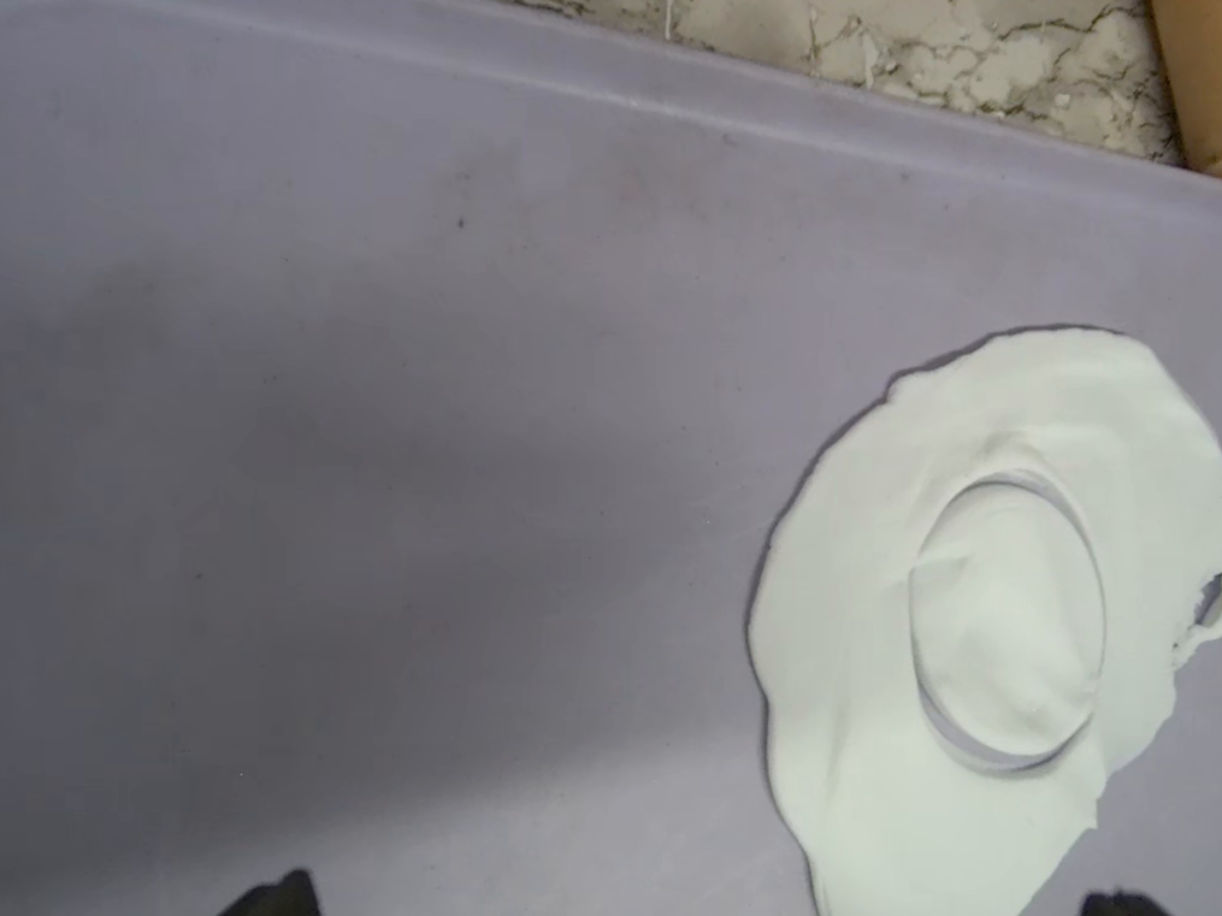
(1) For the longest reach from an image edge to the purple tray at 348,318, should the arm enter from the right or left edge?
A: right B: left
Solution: A
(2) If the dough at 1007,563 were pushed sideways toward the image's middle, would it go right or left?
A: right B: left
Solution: B
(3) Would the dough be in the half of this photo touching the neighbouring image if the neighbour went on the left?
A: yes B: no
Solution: B
